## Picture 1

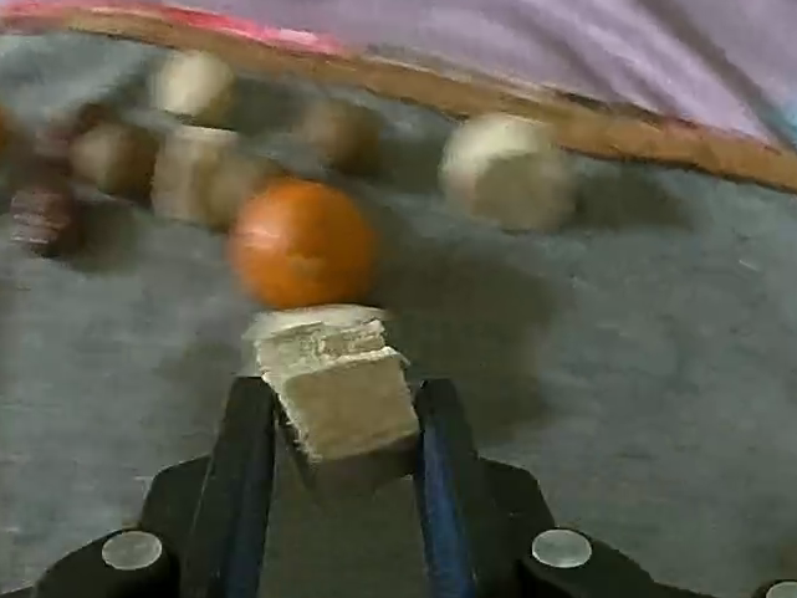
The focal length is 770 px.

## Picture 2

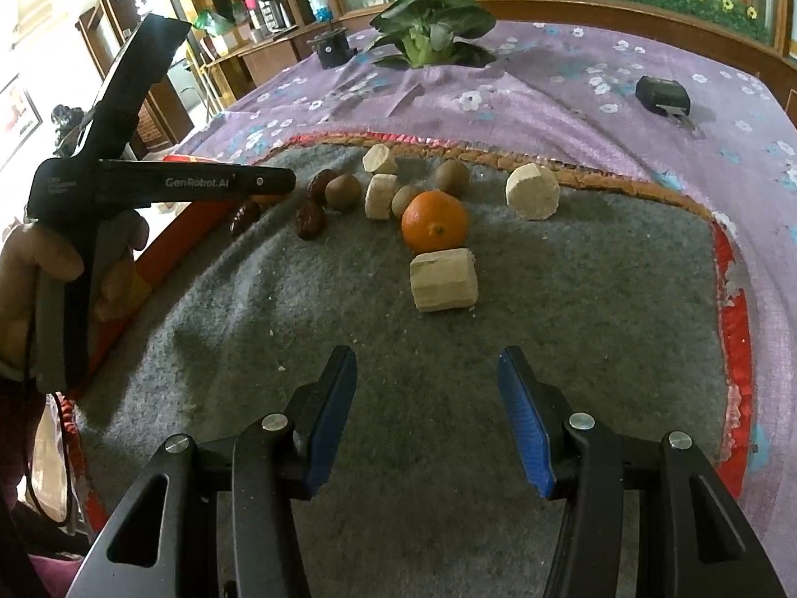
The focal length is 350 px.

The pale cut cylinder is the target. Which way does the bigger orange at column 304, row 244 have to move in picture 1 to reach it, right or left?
Right
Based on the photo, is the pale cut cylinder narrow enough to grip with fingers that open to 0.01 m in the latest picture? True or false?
False
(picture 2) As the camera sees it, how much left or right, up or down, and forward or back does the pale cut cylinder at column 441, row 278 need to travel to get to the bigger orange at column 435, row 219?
0.002 m left; 0.027 m up; 0.015 m forward
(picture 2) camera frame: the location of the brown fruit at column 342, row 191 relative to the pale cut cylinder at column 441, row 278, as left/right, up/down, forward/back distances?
0.060 m left; 0.053 m up; 0.064 m forward
